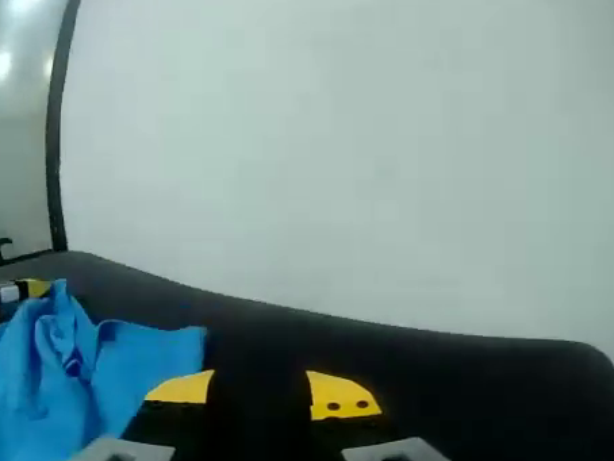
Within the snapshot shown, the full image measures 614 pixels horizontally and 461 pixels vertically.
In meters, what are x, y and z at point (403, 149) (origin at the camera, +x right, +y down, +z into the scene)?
(0.105, -0.086, 0.286)

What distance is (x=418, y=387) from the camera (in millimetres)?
195

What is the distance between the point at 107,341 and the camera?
206mm

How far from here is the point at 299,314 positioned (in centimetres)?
33.9

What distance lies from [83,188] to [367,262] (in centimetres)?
72.6

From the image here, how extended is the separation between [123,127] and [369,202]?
1.643 ft

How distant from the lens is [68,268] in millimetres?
474

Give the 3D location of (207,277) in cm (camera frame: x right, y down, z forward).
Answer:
(-15.6, 7.5, 43.0)

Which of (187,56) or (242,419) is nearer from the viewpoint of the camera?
(242,419)

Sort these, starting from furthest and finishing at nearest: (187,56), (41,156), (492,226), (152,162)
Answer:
(41,156)
(152,162)
(187,56)
(492,226)

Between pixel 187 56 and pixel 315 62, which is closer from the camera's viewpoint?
pixel 315 62

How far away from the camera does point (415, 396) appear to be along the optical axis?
0.183 m

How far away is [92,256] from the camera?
1.934 feet

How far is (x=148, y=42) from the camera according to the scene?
0.413 m

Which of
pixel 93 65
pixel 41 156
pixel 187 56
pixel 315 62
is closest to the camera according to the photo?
pixel 315 62

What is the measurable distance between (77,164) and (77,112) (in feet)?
0.511

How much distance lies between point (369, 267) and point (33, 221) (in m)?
0.991

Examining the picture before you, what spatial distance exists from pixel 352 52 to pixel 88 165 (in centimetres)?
66.5

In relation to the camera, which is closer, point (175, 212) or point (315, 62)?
point (315, 62)

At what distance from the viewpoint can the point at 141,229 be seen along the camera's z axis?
1.603 feet

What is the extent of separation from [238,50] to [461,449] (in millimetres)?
489

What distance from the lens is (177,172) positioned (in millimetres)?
423

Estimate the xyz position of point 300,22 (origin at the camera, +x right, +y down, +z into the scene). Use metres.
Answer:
(0.003, -0.268, 0.299)
